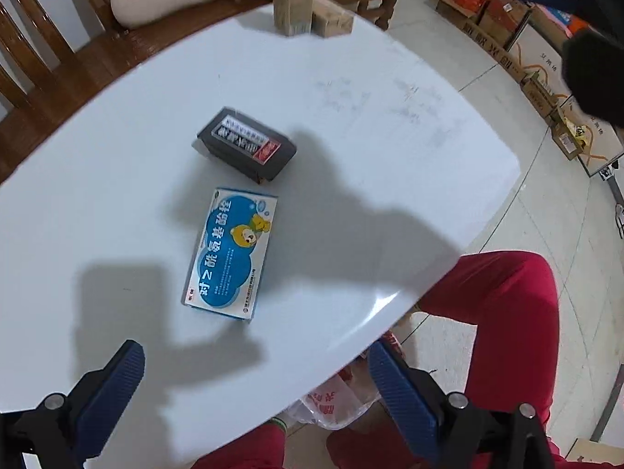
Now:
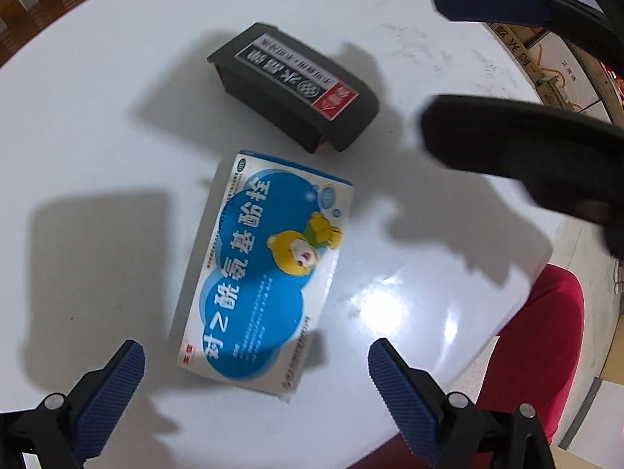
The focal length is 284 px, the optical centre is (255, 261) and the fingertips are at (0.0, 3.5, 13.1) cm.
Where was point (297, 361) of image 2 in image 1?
[250, 295]
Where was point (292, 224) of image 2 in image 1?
[243, 221]
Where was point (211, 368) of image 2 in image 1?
[203, 302]
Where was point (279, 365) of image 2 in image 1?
[240, 298]
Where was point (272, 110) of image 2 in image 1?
[234, 162]
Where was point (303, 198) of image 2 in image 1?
[249, 207]
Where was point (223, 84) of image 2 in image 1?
[208, 149]
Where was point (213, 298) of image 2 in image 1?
[204, 262]
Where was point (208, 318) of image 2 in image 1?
[201, 273]
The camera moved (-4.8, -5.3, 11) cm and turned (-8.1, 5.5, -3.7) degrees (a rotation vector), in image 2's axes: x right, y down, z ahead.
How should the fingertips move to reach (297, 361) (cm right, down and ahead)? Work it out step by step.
Same point in image 1: (250, 295)
Lens distortion: small
With the camera's turn undone = (250, 295) rotated by (8.1, -5.5, 3.7) degrees = (222, 253)
Disparity in y = 253 − 361 = -108 px
Pixels from centre = 253 − 261 = -8 px
Depth = (focal length × move down − pixels from centre × move ahead) ÷ disparity = (284 × (-5.3) − (-8) × 11) ÷ (-108) = (-1505.2 − (-88)) ÷ (-108) = -1417.2 ÷ (-108) = 13.1 cm
Right of the camera ≈ 2.0 cm
Down from the camera ≈ 4.9 cm
Offset = (right, down, depth) − fingertips = (2.0, 4.9, 13.1) − (0.0, 3.5, 13.1) = (2.0, 1.4, 0.0) cm
If I closed now, would that point be between the fingertips? maybe
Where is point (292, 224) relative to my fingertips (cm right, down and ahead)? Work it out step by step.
Same point in image 1: (243, 221)
Lens distortion: small
With the camera's turn undone = (243, 221) rotated by (8.1, -5.5, 3.7) degrees = (219, 177)
Disparity in x = 219 − 292 = -73 px
Pixels from centre = 219 − 255 = -36 px
Depth = (focal length × move right − pixels from centre × move ahead) ÷ disparity = (284 × (-4.8) − (-36) × 11) ÷ (-73) = (-1363.2 − (-396)) ÷ (-73) = -967.2 ÷ (-73) = 13.2 cm
Right of the camera = (x − centre x) × depth ÷ focal length = (292 − 255) × 13.2 ÷ 284 = 1.7 cm
Down from the camera = (y − centre y) × depth ÷ focal length = (224 − 261) × 13.2 ÷ 284 = -1.7 cm
Offset = (right, down, depth) − fingertips = (1.7, -1.7, 13.2) − (0.0, 3.5, 13.1) = (1.7, -5.2, 0.1) cm
If I closed now, would that point be between the fingertips? no
